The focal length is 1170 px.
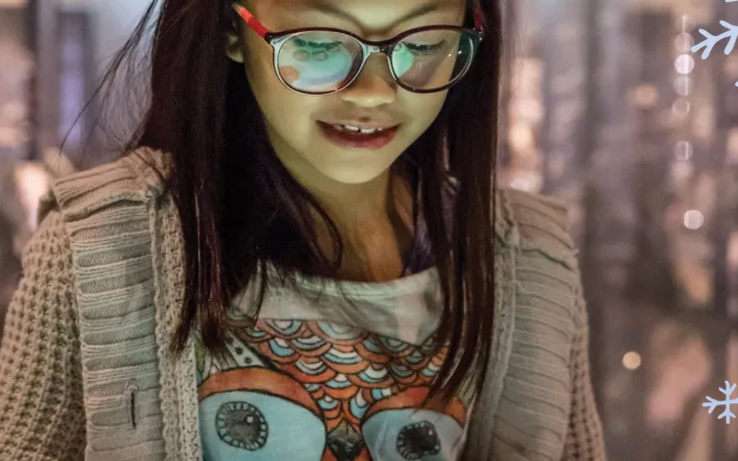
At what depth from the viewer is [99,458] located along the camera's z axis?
0.80 metres

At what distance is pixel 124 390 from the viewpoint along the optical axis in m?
0.80

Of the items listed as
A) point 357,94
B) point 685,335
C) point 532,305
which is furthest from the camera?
point 685,335

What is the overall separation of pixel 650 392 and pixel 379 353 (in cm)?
47

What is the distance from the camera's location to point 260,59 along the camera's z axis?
0.80m

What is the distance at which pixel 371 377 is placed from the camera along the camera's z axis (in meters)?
0.85

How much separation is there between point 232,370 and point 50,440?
14cm

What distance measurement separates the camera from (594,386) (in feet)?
4.01

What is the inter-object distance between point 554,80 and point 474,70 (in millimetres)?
553

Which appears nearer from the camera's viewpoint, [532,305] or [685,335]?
[532,305]

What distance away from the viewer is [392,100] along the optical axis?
777 millimetres

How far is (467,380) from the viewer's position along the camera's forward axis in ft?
2.89

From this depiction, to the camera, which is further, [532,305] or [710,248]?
[710,248]

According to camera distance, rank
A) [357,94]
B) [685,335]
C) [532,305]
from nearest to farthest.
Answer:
1. [357,94]
2. [532,305]
3. [685,335]

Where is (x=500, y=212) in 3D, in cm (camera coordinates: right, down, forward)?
(10, -1, 91)

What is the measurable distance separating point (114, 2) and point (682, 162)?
2.14 ft

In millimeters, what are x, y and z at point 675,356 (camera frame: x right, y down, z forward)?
(329, 136, 1268)

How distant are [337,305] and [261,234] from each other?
76 millimetres

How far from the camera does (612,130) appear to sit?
135 centimetres

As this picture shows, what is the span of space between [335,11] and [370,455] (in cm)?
32

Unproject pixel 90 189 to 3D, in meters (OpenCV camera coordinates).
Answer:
(-0.20, -0.03, 0.82)

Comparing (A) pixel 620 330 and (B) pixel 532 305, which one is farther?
(A) pixel 620 330

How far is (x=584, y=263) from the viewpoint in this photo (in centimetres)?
140
